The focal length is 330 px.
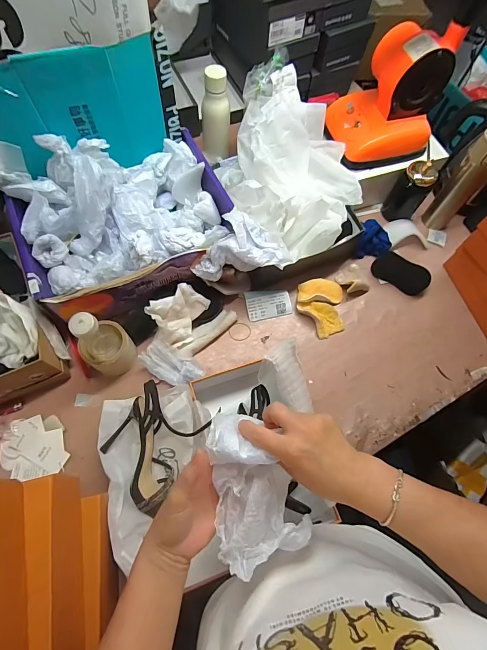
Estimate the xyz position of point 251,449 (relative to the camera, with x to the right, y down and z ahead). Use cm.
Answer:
(0.8, 13.1, 34.4)

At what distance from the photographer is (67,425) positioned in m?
0.63

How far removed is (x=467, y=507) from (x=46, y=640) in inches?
18.71

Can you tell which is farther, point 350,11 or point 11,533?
point 350,11

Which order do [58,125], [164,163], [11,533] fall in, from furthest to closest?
[164,163] > [58,125] > [11,533]

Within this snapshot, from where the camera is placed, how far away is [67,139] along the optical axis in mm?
616

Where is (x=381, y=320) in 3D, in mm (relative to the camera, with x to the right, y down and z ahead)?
(313, -10, 746)

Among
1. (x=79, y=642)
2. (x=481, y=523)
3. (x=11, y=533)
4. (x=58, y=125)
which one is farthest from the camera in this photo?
(x=58, y=125)

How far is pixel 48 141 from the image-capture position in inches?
22.80

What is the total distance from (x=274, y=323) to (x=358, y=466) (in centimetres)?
42.1

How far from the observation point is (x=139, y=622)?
0.30 meters

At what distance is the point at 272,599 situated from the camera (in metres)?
0.32

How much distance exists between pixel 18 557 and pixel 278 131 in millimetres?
824

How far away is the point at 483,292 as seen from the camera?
0.70 meters

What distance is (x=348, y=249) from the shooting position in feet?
2.52

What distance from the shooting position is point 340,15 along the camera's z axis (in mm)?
818

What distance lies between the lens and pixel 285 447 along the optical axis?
1.090 ft

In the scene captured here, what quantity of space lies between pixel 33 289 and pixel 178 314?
25.5 centimetres

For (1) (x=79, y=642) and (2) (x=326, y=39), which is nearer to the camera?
(1) (x=79, y=642)

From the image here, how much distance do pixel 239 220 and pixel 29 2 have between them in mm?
418

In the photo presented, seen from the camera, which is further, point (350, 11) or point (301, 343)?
point (350, 11)

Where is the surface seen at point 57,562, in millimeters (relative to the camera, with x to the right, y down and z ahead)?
(-250, 319, 441)

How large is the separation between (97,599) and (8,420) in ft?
1.16
